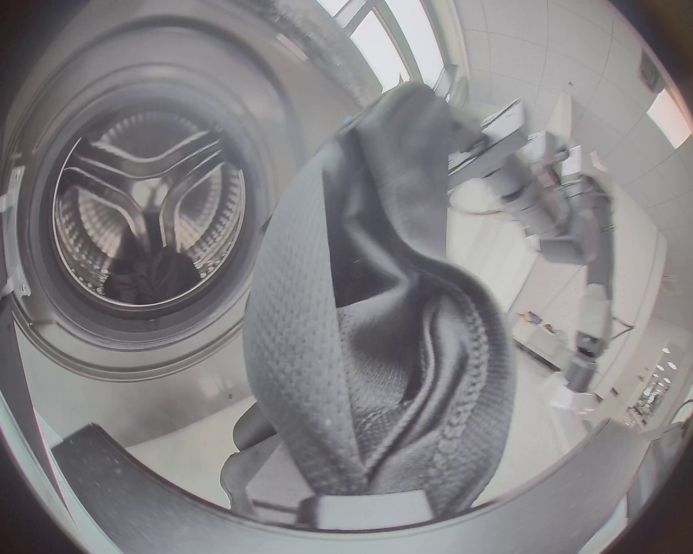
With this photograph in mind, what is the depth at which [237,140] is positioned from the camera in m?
0.172

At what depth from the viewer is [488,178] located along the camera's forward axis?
0.431 ft

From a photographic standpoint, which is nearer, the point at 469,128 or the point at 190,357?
the point at 469,128

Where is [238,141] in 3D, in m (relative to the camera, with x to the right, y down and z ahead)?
(-0.127, -0.159, 0.173)

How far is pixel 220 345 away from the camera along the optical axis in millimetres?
294

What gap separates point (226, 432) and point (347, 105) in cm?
74.2

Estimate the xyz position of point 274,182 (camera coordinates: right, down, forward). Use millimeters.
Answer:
(-104, -136, 245)

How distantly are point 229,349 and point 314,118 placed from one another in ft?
1.399

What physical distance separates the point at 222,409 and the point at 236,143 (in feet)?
1.899

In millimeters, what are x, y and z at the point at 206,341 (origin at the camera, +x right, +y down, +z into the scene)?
(-237, 110, 265)

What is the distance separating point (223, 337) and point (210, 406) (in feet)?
0.753

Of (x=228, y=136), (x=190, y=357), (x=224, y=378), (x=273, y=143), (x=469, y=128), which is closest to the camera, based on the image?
(x=469, y=128)

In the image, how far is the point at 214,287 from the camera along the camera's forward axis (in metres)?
0.280

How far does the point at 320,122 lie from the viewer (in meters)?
0.232

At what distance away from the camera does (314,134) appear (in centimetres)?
23.9

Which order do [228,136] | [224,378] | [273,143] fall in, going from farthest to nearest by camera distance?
[224,378] → [273,143] → [228,136]

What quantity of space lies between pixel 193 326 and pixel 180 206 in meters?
0.319

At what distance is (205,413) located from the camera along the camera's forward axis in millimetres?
325

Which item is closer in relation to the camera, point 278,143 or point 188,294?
point 278,143

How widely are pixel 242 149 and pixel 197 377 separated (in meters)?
0.391

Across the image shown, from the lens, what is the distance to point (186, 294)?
27.2 cm

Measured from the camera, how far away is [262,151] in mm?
204

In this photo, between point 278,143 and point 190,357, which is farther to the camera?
point 190,357
